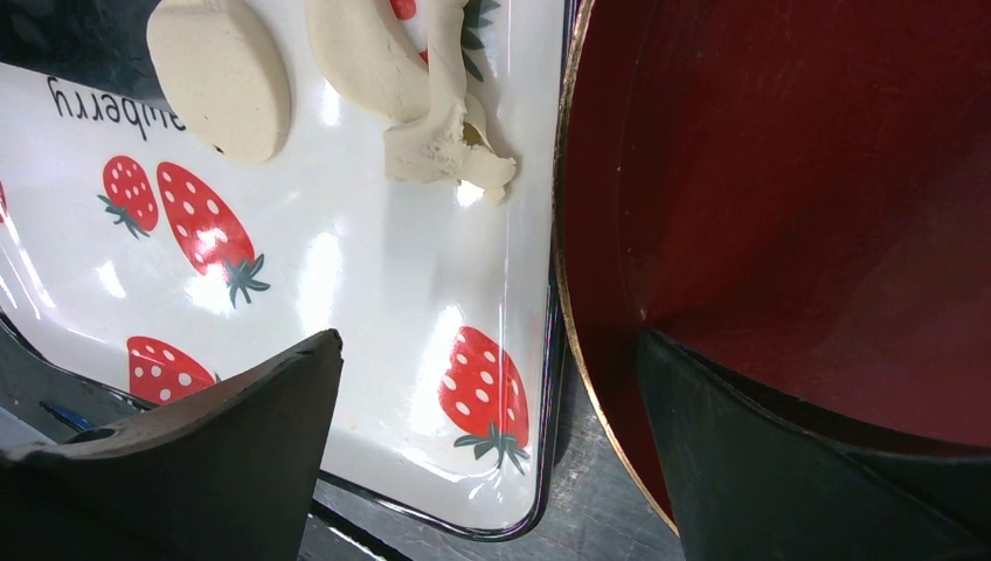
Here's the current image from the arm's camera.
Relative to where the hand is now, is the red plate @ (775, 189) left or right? Right, judging by the image.
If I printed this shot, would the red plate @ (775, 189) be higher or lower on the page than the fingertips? The red plate @ (775, 189) is higher in the shot.
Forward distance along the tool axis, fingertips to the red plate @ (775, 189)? Approx. 0.5 inches.
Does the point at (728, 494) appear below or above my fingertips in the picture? The point at (728, 494) appears below the fingertips in the picture.
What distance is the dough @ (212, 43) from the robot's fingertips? That's about 5.2 inches.
